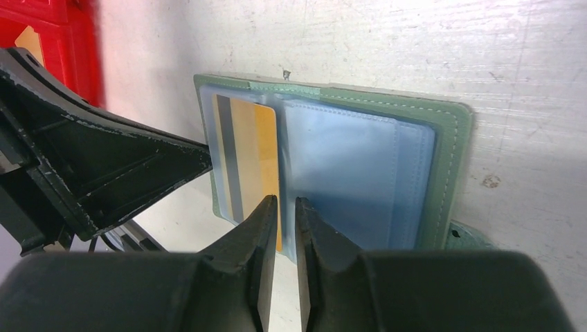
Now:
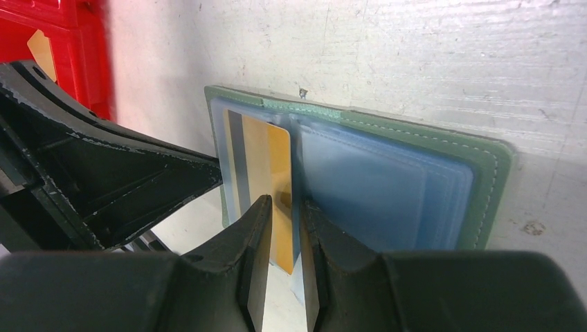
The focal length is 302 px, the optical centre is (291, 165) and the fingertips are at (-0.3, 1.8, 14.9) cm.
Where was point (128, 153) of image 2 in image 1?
[120, 136]
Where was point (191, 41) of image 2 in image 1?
[180, 33]
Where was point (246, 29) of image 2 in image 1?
[232, 17]
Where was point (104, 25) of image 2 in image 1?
[94, 22]
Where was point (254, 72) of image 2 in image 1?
[241, 58]
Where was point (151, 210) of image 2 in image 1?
[143, 194]
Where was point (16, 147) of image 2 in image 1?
[12, 127]
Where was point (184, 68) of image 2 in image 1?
[174, 59]
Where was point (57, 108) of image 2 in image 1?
[51, 93]
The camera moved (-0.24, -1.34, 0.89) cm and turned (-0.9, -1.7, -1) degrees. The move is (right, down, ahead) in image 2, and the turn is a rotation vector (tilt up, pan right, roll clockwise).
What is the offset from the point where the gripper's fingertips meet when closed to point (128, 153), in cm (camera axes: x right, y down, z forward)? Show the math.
Match in image 1: (120, 136)
Lens distortion: small
Corrected for the turn = (120, 136) rotated by (0.9, 1.7, 1) degrees = (132, 129)
Disparity in y = 129 - 153 = -24 px
Pixels from centre = 129 - 165 = -36 px
Depth = (focal length × move down - pixels from centre × move ahead) / disparity = (302 × (-1.34) - (-36) × 0.89) / (-24) = (-404.68 - (-32.04)) / (-24) = -372.64 / (-24) = 15.5 cm
Right of the camera = (x - centre x) × depth / focal length = (128 - 291) × 15.5 / 302 = -8.4 cm
Down from the camera = (y - centre y) × depth / focal length = (153 - 165) × 15.5 / 302 = -0.6 cm
Offset = (right, down, depth) - fingertips = (-8.4, -0.6, 15.5) - (-0.3, 1.8, 14.9) = (-8.1, -2.4, 0.6) cm
If I closed now, would that point be between the fingertips? no
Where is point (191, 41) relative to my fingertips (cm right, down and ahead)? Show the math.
Match in image 1: (180, 33)
Lens distortion: small, but the shift is too small to rely on once the turn is undone
Depth ≈ 18.4 cm
Right of the camera = (x - centre x) × depth / focal length = (191 - 291) × 18.4 / 302 = -6.1 cm
Down from the camera = (y - centre y) × depth / focal length = (41 - 165) × 18.4 / 302 = -7.6 cm
Offset = (right, down, depth) - fingertips = (-6.1, -7.6, 18.4) - (-0.3, 1.8, 14.9) = (-5.8, -9.4, 3.5) cm
If I closed now, would that point be between the fingertips? no
